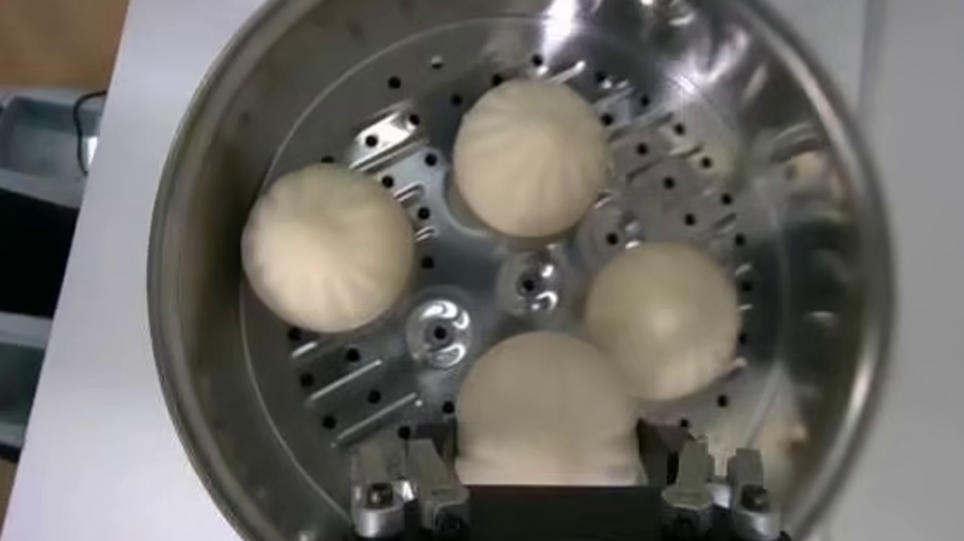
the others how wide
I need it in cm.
The true width of the others is 7.1 centimeters.
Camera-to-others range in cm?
Measured from the camera, the others are 23.7 centimeters away.
